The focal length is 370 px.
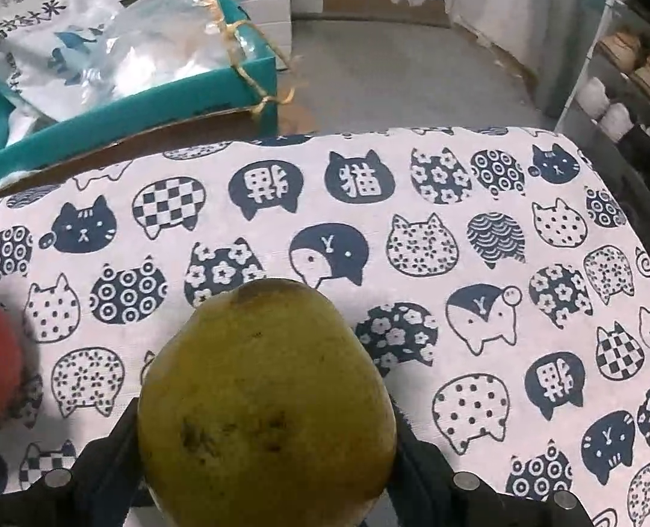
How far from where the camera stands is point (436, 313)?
0.179 metres

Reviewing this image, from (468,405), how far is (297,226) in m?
0.122

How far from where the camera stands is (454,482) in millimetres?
71

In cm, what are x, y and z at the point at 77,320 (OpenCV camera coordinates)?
(-12.4, 2.6, 15.6)

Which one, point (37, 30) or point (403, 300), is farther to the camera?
point (37, 30)

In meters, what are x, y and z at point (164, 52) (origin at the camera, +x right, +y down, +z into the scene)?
(-0.152, -0.226, 0.315)

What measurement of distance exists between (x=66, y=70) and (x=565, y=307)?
1.610 feet

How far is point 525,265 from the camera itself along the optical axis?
0.635 feet

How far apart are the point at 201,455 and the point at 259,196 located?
0.145 m

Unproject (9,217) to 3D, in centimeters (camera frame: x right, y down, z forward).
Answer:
(-18.8, -3.6, 16.5)

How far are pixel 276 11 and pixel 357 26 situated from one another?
60.2 centimetres

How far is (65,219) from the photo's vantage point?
17.0cm

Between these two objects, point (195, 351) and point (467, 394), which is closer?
point (195, 351)

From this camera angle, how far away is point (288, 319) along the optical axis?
8.4cm

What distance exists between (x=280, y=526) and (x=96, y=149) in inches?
14.39

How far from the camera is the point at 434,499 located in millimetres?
66

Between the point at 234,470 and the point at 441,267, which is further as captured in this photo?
the point at 441,267

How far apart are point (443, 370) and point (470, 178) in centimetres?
11.8

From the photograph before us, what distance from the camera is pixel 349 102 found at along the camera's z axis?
929 mm

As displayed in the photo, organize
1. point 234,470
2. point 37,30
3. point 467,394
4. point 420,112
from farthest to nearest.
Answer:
1. point 420,112
2. point 37,30
3. point 467,394
4. point 234,470

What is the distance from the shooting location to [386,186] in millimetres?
202

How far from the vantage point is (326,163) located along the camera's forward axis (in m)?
0.199

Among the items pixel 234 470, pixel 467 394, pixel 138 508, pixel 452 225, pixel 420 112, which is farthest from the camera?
pixel 420 112
